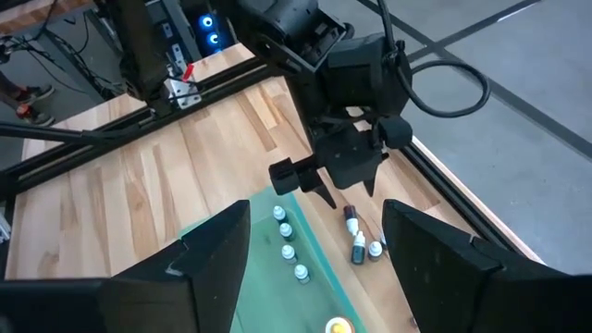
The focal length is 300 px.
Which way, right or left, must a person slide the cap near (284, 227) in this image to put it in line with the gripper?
right
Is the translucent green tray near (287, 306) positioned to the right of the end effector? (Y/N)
N
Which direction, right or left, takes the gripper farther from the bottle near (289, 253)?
right
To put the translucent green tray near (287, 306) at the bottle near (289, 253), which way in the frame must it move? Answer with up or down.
up
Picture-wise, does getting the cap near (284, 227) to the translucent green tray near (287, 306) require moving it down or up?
down
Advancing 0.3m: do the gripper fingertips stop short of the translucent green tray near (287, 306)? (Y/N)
N
